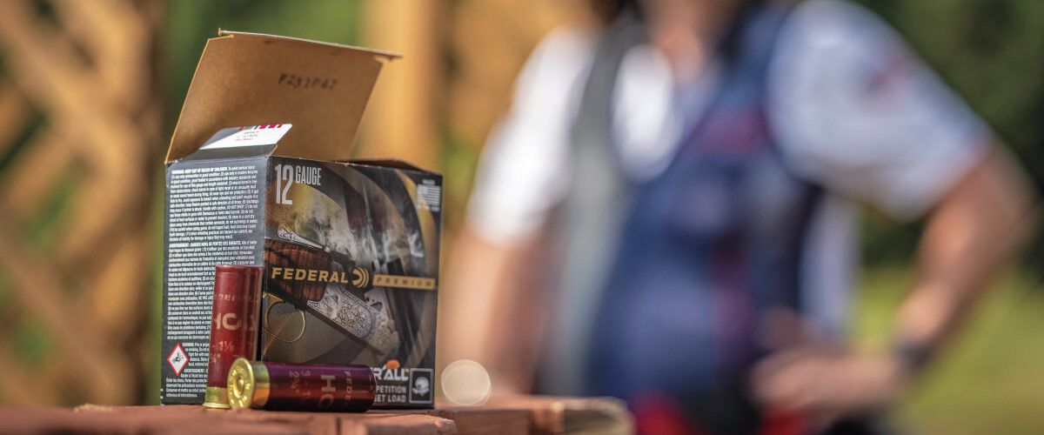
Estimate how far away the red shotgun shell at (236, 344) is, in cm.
123.2
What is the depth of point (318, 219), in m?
1.285
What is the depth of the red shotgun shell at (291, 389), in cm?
121.6
